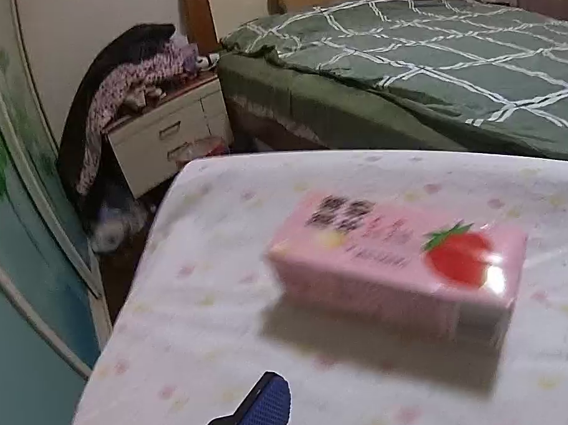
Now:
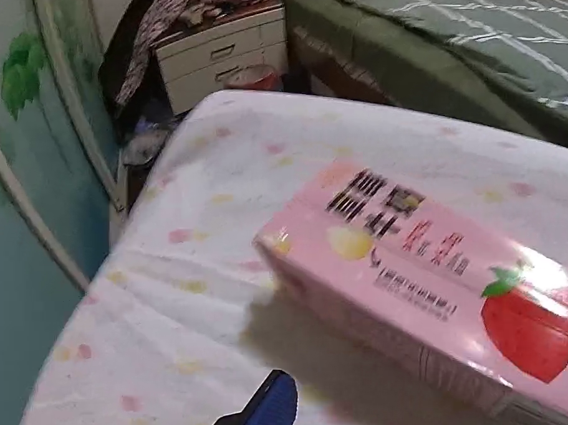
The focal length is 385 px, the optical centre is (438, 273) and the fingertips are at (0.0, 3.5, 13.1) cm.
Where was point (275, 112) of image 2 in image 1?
[244, 167]
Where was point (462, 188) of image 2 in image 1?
[393, 196]
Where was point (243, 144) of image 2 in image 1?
[223, 195]
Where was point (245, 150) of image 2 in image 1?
[225, 200]
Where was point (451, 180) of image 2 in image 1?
[384, 192]
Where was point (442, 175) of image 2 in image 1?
[377, 191]
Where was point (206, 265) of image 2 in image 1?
[213, 286]
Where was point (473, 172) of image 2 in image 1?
[398, 183]
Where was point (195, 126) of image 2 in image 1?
[180, 189]
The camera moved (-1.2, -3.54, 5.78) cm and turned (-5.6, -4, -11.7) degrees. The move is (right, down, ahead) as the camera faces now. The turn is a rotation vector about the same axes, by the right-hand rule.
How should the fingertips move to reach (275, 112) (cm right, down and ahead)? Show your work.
Same point in image 1: (244, 167)
Lens distortion: too large to triangulate
Depth ≈ 19.3 cm
Right of the camera ≈ -9.4 cm
Down from the camera ≈ -9.3 cm
Offset = (right, down, depth) - fingertips = (-9.4, -9.3, 19.3) - (0.0, 3.5, 13.1) = (-9.4, -12.8, 6.2) cm
Between the fingers? no
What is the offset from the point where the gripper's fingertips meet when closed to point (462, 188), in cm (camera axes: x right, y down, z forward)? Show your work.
Same point in image 1: (393, 196)
Lens distortion: small
Without the rotation = (393, 196) rotated by (5.6, 4, 11.7) degrees = (440, 152)
Disparity in y = 152 - 188 = -36 px
Pixels from centre = 152 - 273 = -121 px
Depth = (focal length × move down - pixels from centre × move ahead) / disparity = (385 × (-3.54) - (-121) × 5.78) / (-36) = (-1362.9 - (-699.38)) / (-36) = -663.52 / (-36) = 18.4 cm
Right of the camera = (x - centre x) × depth / focal length = (462 - 438) × 18.4 / 385 = 1.1 cm
Down from the camera = (y - centre y) × depth / focal length = (188 - 273) × 18.4 / 385 = -4.1 cm
Offset = (right, down, depth) - fingertips = (1.1, -4.1, 18.4) - (0.0, 3.5, 13.1) = (1.1, -7.6, 5.3) cm
Between the fingers? no
